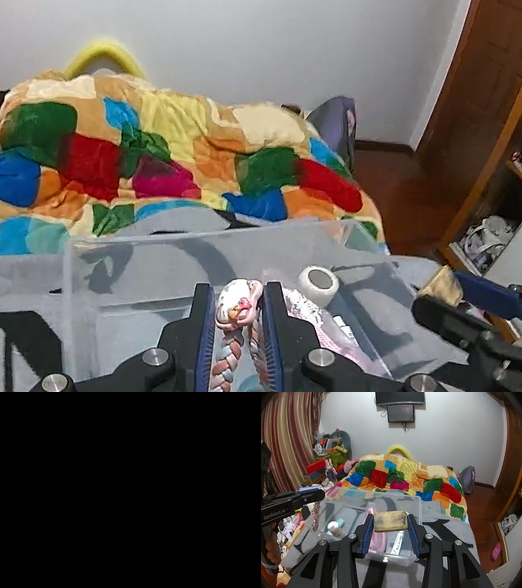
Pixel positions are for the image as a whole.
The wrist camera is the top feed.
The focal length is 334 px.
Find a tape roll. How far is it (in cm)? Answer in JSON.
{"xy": [316, 280], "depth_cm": 30.7}
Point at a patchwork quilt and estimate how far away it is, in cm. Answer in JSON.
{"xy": [143, 163], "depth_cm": 69.0}
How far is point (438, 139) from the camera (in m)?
2.065
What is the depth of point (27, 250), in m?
0.426
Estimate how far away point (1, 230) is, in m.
0.423
